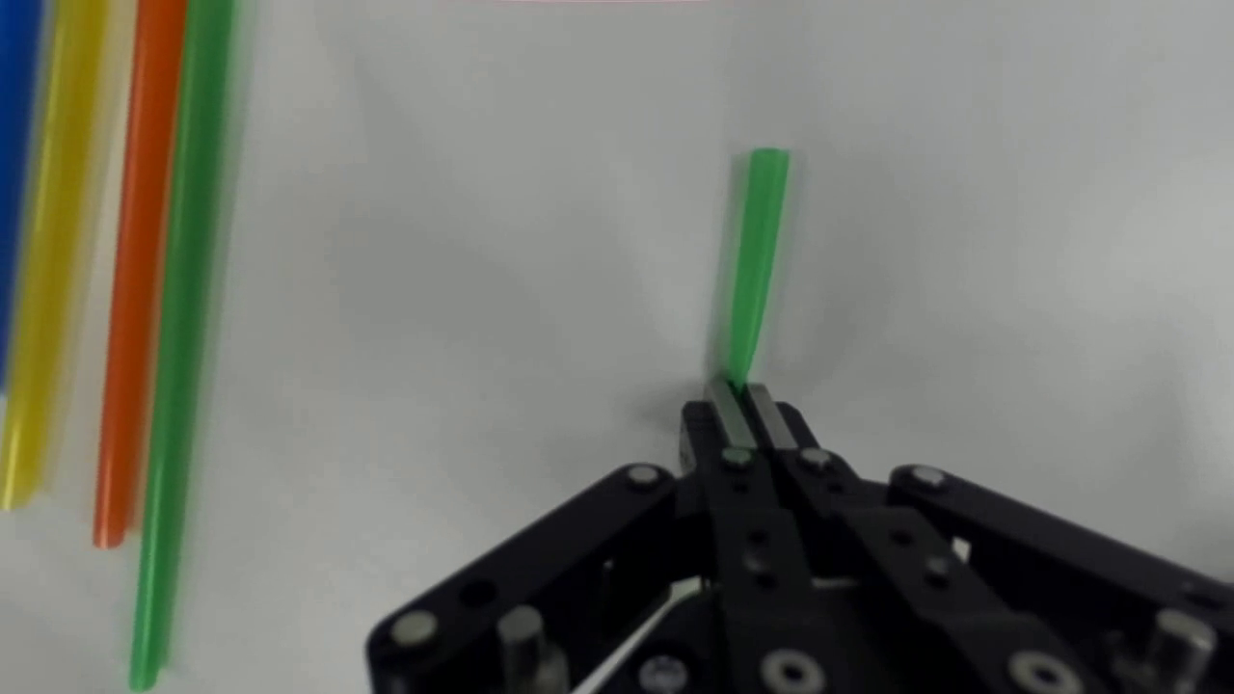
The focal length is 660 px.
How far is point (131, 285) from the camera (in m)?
0.155
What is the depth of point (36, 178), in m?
0.147
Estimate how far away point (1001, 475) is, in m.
0.179
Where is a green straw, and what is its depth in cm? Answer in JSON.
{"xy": [768, 160], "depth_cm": 14.2}
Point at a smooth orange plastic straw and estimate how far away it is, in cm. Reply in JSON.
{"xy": [113, 512], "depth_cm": 18.5}
